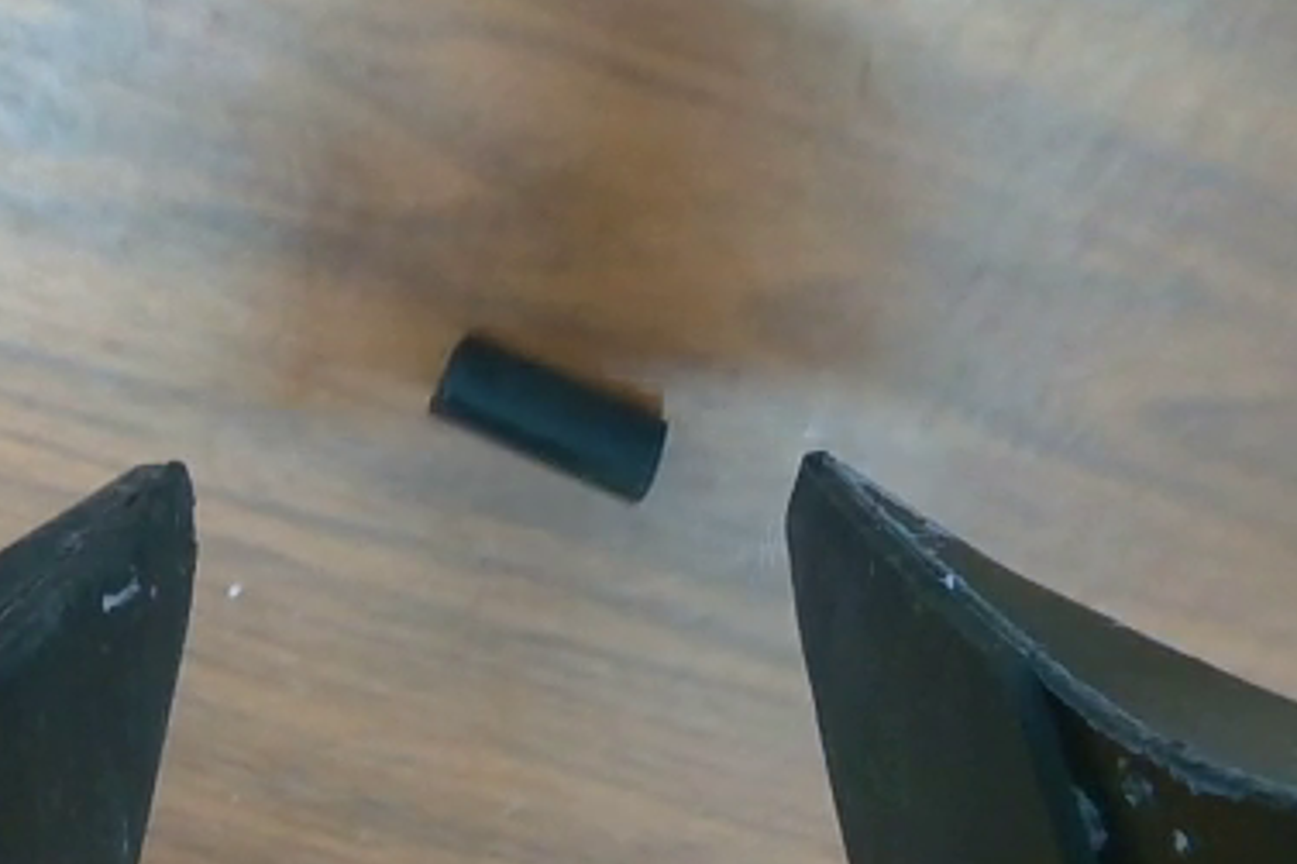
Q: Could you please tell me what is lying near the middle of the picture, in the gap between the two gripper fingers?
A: It is a small, dark cylinder-shaped object lying on its side.
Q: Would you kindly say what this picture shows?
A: The picture shows two dark gripper fingers open above a wood-grain surface with a small dark object lying on it.
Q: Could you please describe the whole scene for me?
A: A brown surface with a wood-grain pattern fills the background, with some paler, shinier patches where light falls on it. A small dark cylindrical object rests on the surface near the middle. Two dark, scuffed gripper fingers reach in from the lower left and lower right.
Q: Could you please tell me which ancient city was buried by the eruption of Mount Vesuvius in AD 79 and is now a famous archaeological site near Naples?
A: Pompeii
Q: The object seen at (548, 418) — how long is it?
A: 32 mm
